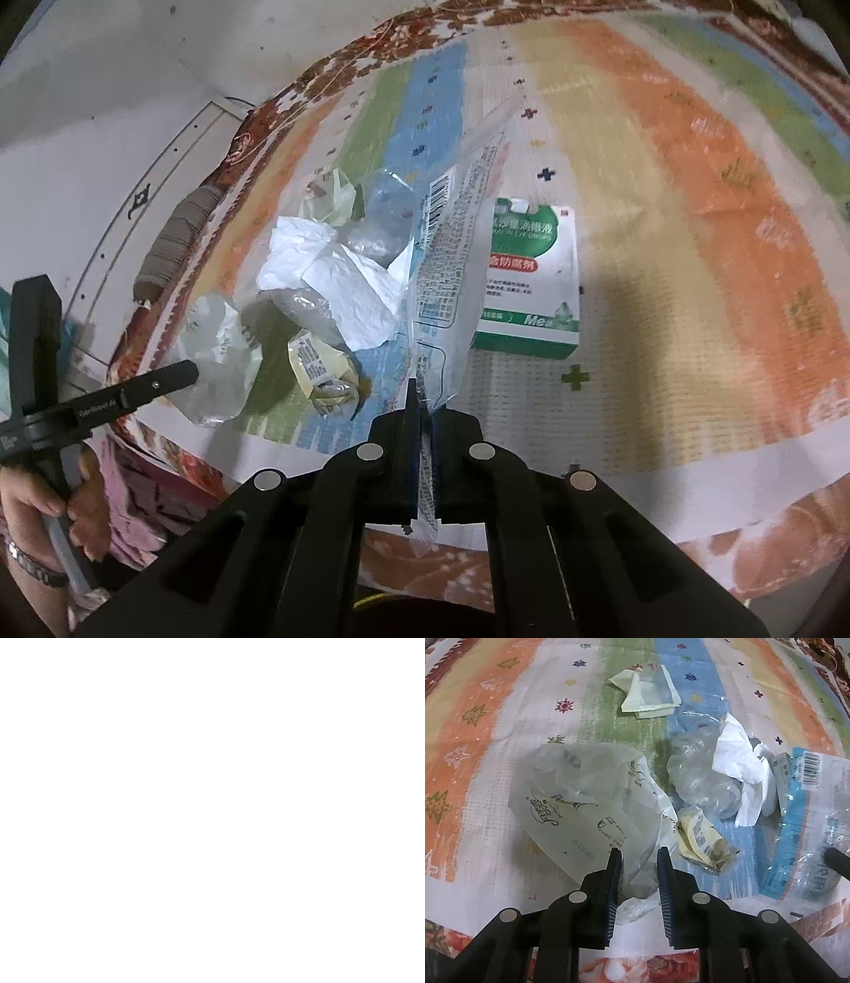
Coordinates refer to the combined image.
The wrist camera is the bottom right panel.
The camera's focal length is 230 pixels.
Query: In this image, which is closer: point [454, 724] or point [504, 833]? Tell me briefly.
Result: Point [504, 833], by the look of it.
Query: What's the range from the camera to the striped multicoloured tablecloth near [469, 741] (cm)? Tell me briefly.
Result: The camera is 21.6cm from the striped multicoloured tablecloth near [469, 741].
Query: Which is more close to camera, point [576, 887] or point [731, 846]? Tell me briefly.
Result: Looks like point [576, 887].
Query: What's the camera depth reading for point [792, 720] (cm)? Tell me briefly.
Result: Around 35.5cm.
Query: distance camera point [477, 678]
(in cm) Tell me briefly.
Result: Looks like 25.7cm.
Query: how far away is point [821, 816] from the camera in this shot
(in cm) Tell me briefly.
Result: That's 17.6cm.
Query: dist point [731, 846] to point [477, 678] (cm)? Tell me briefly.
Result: Straight line: 44.5cm.
